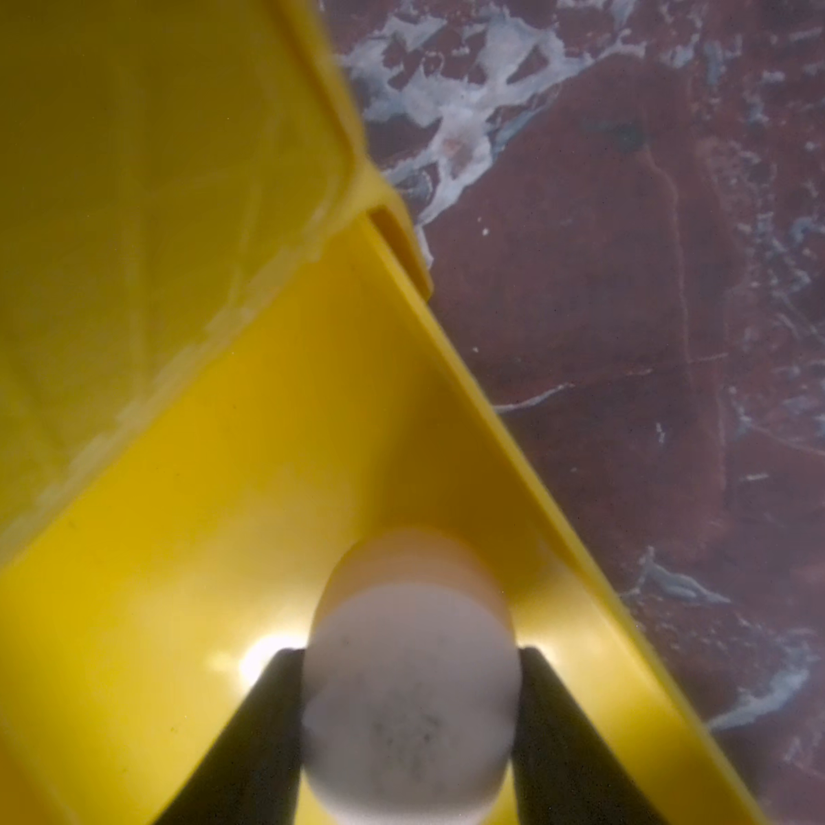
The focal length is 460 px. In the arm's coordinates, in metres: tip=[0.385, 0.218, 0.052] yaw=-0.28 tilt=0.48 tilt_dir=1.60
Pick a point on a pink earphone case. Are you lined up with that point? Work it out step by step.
Pink earphone case: pixel (409, 687)
Where the gripper would land: (406, 670)
Error right in the picture ≈ 0.003 m
Error up in the picture ≈ 0.005 m (measured in the arm's xy plane; from this camera angle, the point appears below the landing spot)
Picture right, in the arm's axes = (cos(yaw), sin(yaw)) = (cos(-0.28), sin(-0.28)) = (0.961, -0.276)
Picture up, in the arm's axes = (-sin(yaw), cos(yaw)) = (0.276, 0.961)
Move = error right × picture right + error up × picture up = 0.003 × (0.961, -0.276) + 0.005 × (0.276, 0.961) = (0.004, 0.004) m
Target = tip + move = (0.385, 0.218) + (0.004, 0.004) = (0.389, 0.222) m
Distance to move = √(0.004² + 0.004²) = 0.006 m
Lined up (within 0.02 m)? 0.006 < 0.02, so yes
